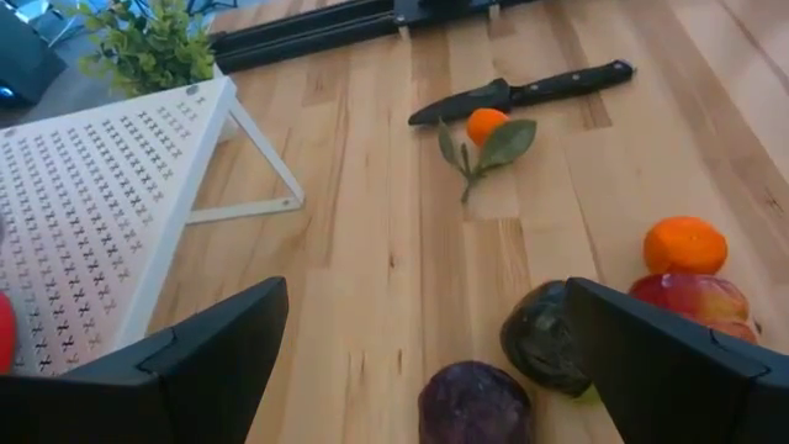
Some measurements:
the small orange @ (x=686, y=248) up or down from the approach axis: down
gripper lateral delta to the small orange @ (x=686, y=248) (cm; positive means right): 15.7
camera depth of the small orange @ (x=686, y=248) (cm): 22.9
